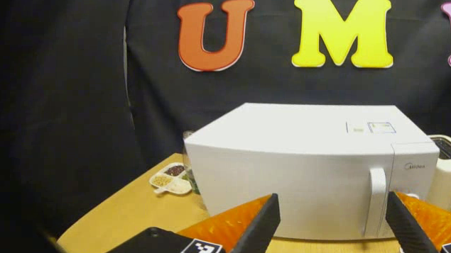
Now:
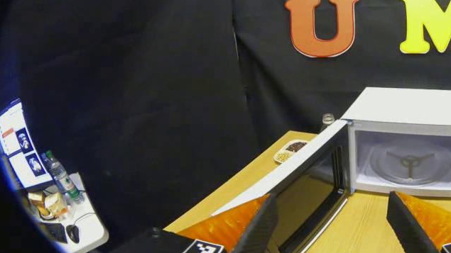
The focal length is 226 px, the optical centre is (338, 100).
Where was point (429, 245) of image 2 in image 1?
on the gripper
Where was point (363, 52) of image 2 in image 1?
[253, 65]
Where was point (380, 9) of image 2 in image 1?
[274, 18]
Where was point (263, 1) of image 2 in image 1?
[158, 8]
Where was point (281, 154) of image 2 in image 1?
[158, 178]
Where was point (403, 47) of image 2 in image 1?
[296, 60]
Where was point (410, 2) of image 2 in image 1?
[307, 10]
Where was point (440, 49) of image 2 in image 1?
[337, 61]
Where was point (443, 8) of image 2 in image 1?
[344, 16]
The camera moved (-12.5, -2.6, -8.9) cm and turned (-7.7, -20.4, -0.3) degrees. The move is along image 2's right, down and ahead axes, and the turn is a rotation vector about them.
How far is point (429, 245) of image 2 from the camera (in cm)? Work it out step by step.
Same point in image 1: it moves with the camera, so can't triangulate
Depth: about 7.6 cm
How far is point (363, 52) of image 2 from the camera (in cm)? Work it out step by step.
Same point in image 1: (253, 65)
Lens distortion: too large to triangulate
Depth: about 81.8 cm
